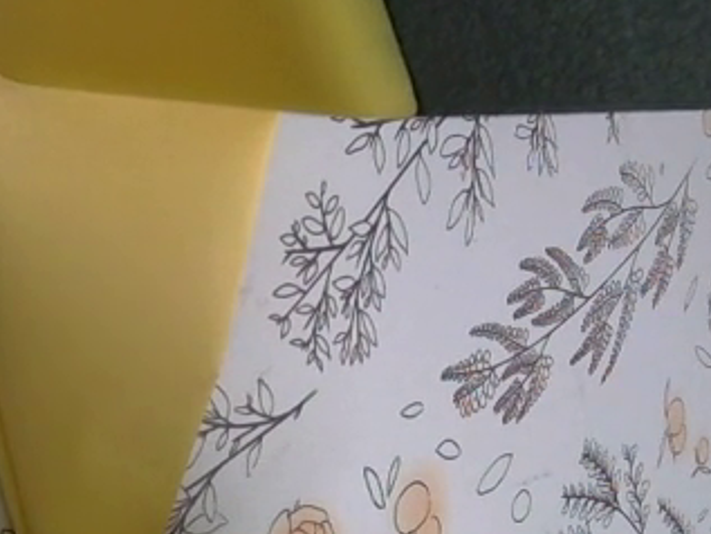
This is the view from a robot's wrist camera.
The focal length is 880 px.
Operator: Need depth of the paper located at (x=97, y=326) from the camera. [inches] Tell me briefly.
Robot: Looks like 3.5 in.
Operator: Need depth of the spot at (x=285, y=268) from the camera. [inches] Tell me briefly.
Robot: Looks like 4.4 in.
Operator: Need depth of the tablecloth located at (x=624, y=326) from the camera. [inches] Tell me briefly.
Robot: Looks like 7.4 in.
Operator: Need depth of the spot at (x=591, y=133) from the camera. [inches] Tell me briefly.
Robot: Looks like 7.0 in.
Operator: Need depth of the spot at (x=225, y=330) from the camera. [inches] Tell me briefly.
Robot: Looks like 4.1 in.
